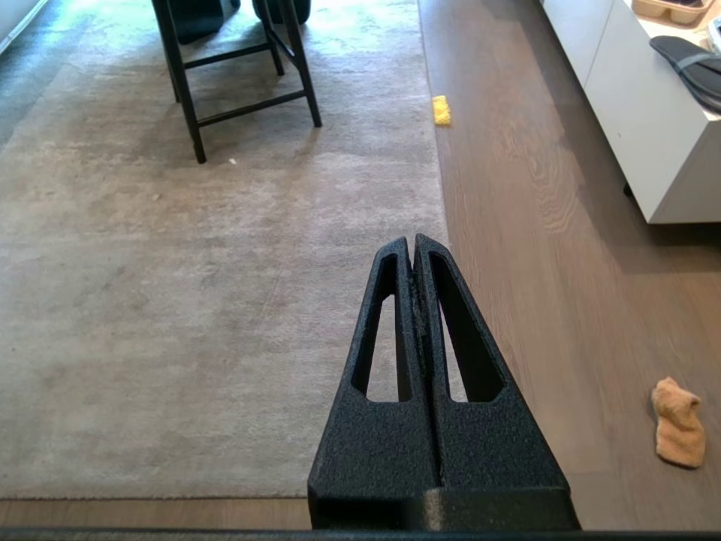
real length of the cloth (millimetres): 169
depth at the cloth (millimetres): 944
